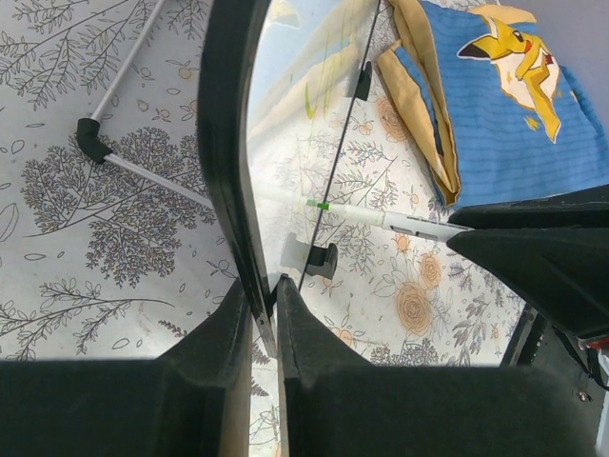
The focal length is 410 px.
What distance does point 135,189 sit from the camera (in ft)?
0.732

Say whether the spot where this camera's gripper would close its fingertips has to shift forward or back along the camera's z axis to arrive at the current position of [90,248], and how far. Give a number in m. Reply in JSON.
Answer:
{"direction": "forward", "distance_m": 0.053}

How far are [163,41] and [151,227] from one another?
0.126 m

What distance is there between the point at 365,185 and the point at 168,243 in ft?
0.569

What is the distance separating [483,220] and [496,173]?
0.850 ft

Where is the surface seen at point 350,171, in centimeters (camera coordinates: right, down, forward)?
(3.6, -4.5, 33.2)

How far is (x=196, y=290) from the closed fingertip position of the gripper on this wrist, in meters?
0.095

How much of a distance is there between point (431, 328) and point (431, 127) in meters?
0.180

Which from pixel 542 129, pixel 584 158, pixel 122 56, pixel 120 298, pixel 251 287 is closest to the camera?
pixel 251 287

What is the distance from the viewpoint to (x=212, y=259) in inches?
9.46

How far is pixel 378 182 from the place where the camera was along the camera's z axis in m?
0.348

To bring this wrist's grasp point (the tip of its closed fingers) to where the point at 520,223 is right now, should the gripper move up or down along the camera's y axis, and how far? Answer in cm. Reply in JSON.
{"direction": "up", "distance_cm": 2.3}

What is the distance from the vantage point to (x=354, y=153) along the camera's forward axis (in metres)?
0.340

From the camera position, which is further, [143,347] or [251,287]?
[143,347]

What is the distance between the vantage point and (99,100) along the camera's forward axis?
0.223 m

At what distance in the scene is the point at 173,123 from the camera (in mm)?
248

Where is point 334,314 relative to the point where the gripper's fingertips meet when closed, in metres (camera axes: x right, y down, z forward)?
(0.034, 0.039, 0.136)

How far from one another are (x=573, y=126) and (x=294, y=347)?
692 millimetres

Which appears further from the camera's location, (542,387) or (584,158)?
(584,158)

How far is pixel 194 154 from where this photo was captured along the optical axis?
25.0cm

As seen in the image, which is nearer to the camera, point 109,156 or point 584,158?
point 109,156

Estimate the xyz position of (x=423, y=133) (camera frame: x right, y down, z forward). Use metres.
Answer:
(0.107, -0.085, 0.379)

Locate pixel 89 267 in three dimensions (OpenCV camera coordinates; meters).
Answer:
(-0.109, 0.020, 0.199)

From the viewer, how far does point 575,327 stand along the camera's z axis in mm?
211

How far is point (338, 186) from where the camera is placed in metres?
0.318

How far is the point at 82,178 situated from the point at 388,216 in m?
0.162

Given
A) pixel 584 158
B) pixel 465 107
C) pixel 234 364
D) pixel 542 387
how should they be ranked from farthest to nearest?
pixel 584 158
pixel 465 107
pixel 234 364
pixel 542 387
